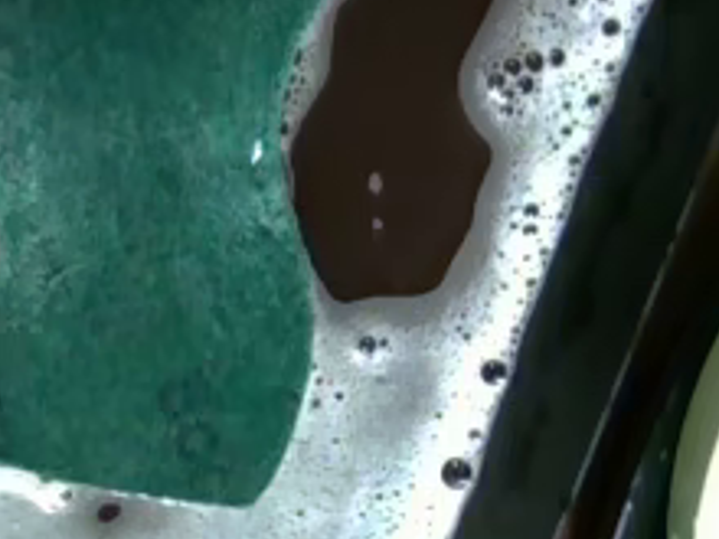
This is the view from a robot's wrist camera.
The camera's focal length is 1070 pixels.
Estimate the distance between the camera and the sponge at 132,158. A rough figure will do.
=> 208 millimetres
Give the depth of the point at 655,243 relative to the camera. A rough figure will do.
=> 221 millimetres
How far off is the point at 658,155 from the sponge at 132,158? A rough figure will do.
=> 102 millimetres
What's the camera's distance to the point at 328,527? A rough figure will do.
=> 236 millimetres
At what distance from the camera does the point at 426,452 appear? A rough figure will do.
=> 240 millimetres
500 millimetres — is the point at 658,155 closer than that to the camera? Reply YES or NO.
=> YES
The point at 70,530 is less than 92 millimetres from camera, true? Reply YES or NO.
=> NO
